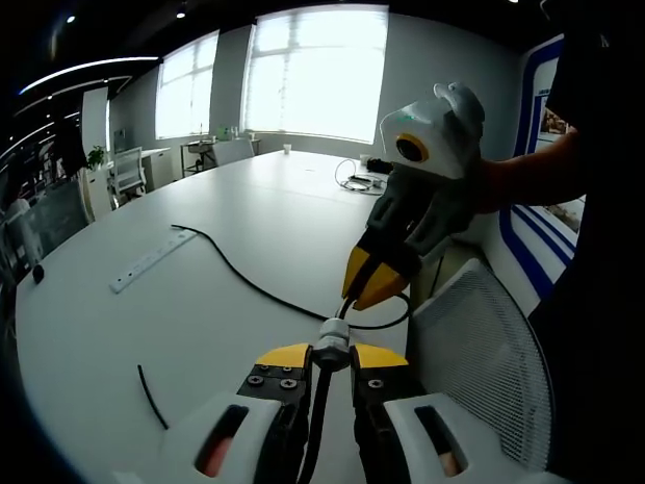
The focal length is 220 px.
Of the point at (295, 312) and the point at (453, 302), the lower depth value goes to the point at (453, 302).
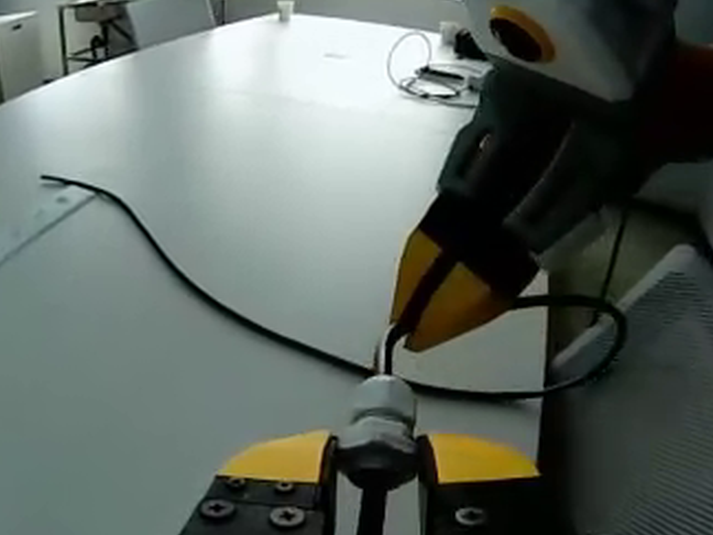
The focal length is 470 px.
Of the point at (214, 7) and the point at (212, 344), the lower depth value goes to the point at (212, 344).
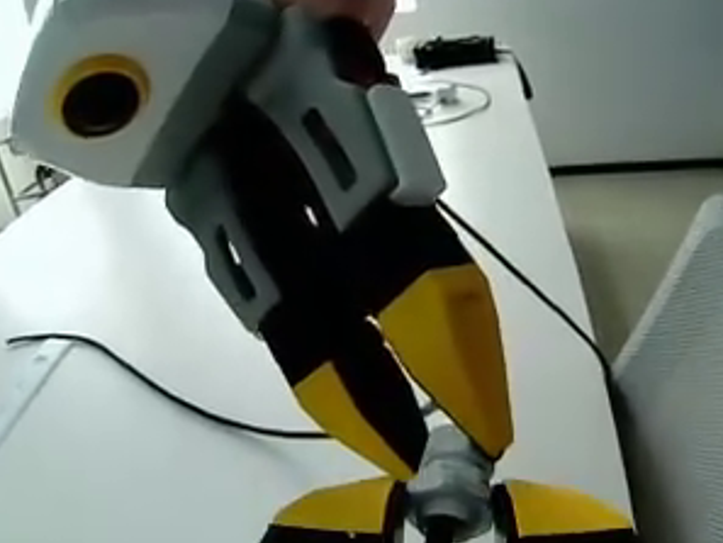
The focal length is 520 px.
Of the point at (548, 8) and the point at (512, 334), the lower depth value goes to the point at (512, 334).
